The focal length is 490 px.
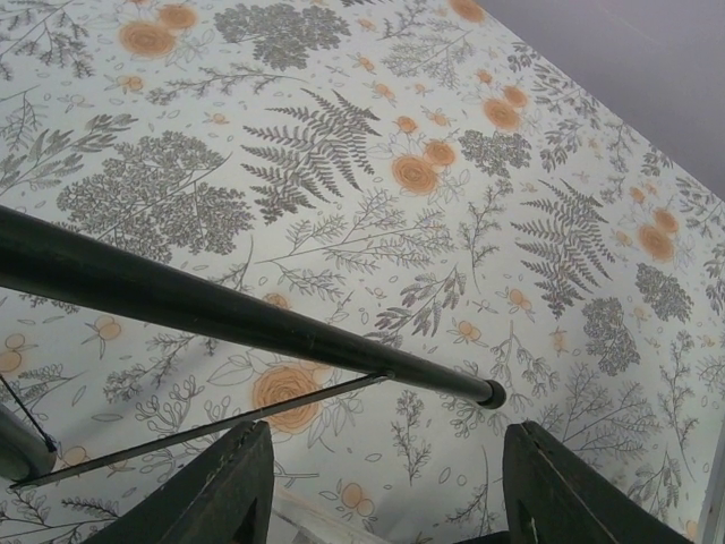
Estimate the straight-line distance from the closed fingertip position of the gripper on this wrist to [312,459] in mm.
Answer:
195

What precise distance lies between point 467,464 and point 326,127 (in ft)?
0.91

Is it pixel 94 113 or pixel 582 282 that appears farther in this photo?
pixel 582 282

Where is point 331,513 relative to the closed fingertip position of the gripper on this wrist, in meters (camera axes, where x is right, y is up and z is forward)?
(-0.022, -0.095, 0.168)

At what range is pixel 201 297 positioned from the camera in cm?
11.6

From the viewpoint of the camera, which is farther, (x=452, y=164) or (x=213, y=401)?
(x=452, y=164)

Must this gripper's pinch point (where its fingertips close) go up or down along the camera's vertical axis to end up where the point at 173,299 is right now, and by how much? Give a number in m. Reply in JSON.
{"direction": "up", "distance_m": 0.028}

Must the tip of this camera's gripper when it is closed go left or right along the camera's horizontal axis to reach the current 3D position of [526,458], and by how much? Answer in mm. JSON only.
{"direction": "right", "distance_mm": 21}

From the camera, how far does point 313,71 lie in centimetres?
43.3

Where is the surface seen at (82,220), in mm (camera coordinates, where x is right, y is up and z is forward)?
(-171, 31, 303)

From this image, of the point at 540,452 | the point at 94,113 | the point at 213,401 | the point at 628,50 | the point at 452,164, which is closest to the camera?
the point at 540,452

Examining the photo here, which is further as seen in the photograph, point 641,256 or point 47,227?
point 641,256

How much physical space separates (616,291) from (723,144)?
301 millimetres

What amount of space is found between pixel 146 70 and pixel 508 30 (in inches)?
16.38

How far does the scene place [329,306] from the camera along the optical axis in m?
0.32

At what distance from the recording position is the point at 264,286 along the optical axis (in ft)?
1.04

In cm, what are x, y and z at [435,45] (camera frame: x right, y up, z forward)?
(7.7, 23.8, 51.1)

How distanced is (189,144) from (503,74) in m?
0.35

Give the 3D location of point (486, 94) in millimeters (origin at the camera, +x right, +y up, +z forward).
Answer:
(127, 182, 497)

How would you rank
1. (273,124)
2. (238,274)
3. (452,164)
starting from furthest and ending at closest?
(452,164) → (273,124) → (238,274)

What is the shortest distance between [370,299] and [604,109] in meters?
0.41

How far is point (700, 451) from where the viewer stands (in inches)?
14.02

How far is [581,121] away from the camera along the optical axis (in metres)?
0.53

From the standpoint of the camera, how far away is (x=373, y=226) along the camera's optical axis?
368mm

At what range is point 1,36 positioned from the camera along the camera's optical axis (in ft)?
1.15

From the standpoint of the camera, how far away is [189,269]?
308 mm

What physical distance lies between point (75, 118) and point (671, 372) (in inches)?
19.10
